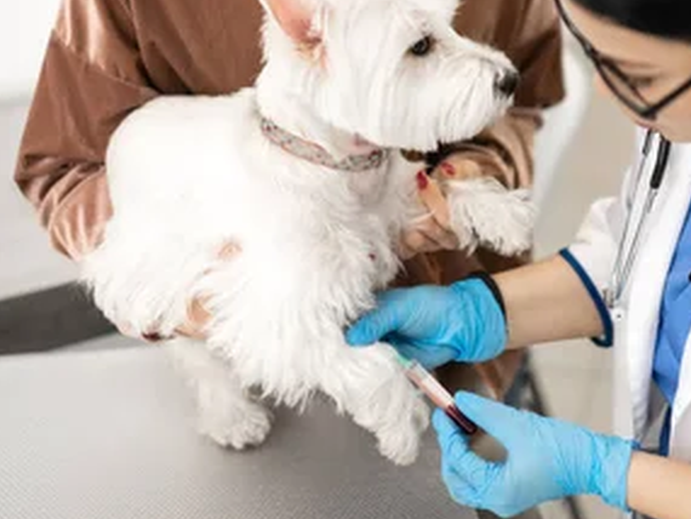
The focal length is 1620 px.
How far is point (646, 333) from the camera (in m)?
1.380
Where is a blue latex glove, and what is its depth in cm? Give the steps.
Position in the image: (529, 459)
Edges: (442, 449), (629, 471)
Size in pixels = √((629 - 442)² + (471 - 449)²) = 188 px
True size ≈ 15.7 cm
Depth = focal length × true size / size in pixels = 1620 × 15.7 / 188 = 135.3 cm
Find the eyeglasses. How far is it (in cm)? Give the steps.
Position in the image: (624, 81)
Edges: (556, 8), (682, 95)
Size in pixels = √((682 - 556)² + (95 - 8)²) = 153 px
True size ≈ 11.2 cm
Depth = focal length × true size / size in pixels = 1620 × 11.2 / 153 = 118.6 cm
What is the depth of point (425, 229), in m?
1.525
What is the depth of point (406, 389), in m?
1.414
